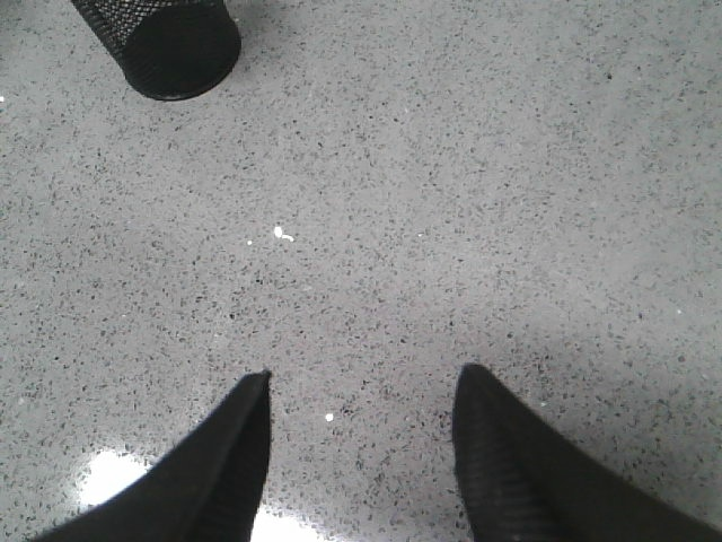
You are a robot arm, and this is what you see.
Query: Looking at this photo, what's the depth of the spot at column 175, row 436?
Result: 289 mm
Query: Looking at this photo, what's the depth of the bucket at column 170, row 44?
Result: 331 mm
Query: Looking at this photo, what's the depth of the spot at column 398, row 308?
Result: 302 mm
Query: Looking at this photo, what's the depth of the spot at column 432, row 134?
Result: 340 mm
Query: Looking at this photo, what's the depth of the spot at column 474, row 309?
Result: 298 mm
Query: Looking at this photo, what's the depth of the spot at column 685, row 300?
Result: 289 mm
